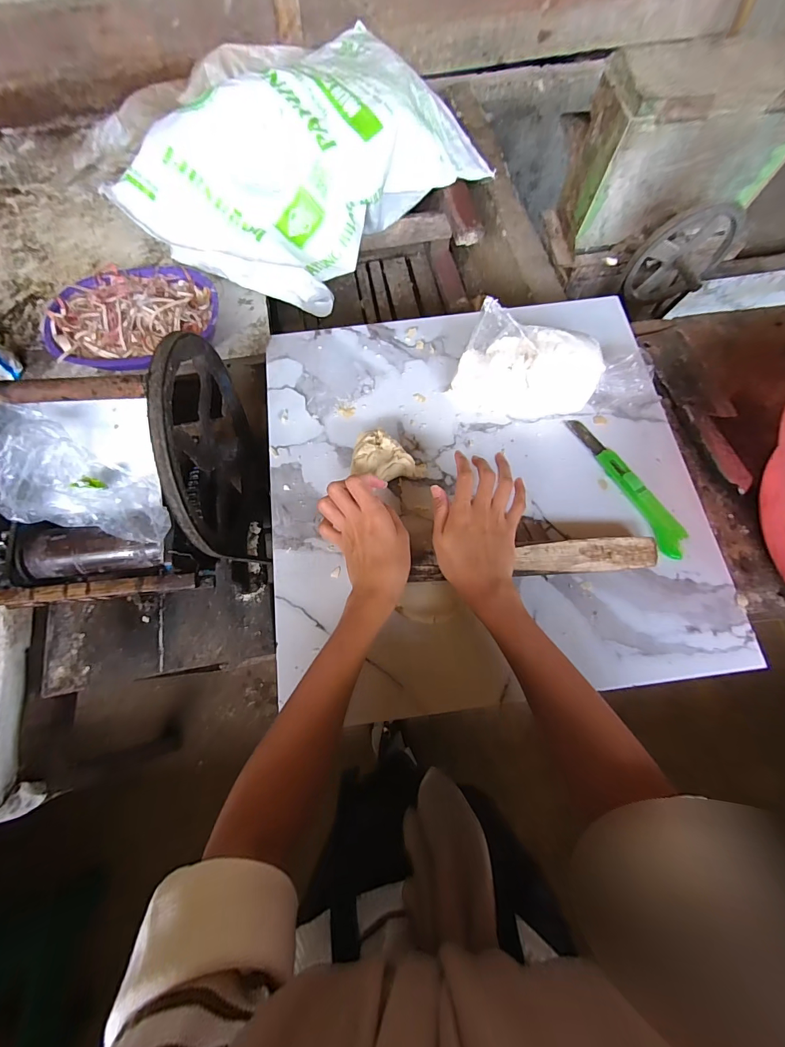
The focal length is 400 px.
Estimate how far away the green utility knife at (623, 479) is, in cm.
46.2
